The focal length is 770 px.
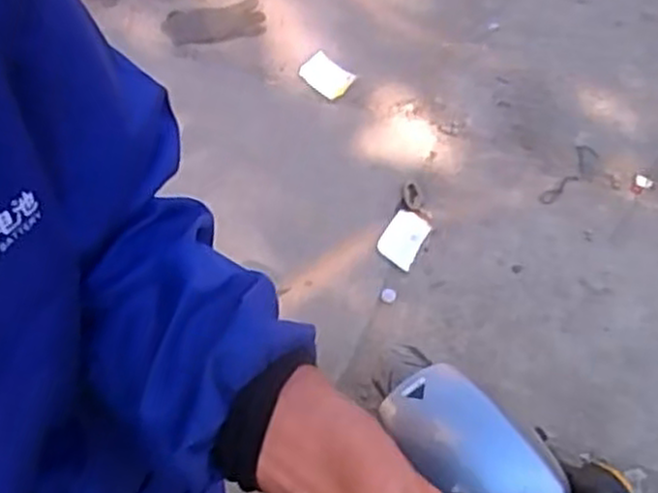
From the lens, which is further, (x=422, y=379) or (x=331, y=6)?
(x=331, y=6)

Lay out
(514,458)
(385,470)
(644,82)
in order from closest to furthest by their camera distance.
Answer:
(385,470) → (514,458) → (644,82)

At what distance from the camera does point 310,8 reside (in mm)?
1452

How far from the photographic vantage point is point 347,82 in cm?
134.8

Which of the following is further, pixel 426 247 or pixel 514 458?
pixel 426 247

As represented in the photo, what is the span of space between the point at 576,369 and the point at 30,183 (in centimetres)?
99.4

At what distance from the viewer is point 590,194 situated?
49.44 inches

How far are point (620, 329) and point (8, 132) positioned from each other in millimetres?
1064

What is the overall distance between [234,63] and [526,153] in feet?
1.739

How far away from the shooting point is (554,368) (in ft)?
3.680

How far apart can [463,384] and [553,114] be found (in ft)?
2.362

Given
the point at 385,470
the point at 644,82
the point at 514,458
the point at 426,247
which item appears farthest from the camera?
the point at 644,82

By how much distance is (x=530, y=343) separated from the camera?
3.731 ft

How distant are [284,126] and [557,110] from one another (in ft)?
1.518

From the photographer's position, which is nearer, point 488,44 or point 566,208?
point 566,208

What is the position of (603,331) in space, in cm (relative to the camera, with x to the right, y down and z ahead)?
(40.8, 12.7, 115.5)

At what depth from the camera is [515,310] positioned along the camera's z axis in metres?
1.158

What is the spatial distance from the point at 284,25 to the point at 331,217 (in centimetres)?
42.0

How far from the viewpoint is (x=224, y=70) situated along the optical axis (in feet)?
4.440

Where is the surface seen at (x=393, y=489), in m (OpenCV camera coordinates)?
(0.030, 0.113, 0.353)

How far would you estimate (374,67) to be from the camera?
4.501 ft

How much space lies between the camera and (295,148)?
1286 millimetres

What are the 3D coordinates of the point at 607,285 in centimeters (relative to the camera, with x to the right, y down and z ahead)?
(42.2, 6.1, 118.0)
